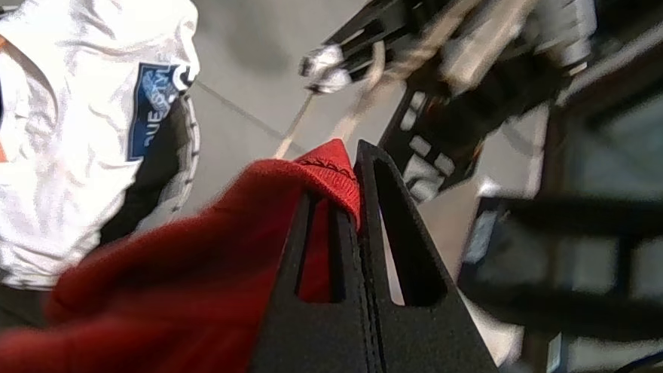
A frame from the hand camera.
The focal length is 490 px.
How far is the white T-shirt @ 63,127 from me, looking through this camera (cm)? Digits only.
60.8
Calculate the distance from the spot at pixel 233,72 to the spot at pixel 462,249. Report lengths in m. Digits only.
0.980
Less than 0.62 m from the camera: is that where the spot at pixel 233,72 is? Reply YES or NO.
NO
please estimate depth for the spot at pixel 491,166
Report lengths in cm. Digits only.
161.2
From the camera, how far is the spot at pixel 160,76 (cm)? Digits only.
64.4
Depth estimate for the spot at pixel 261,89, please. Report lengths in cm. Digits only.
123.4
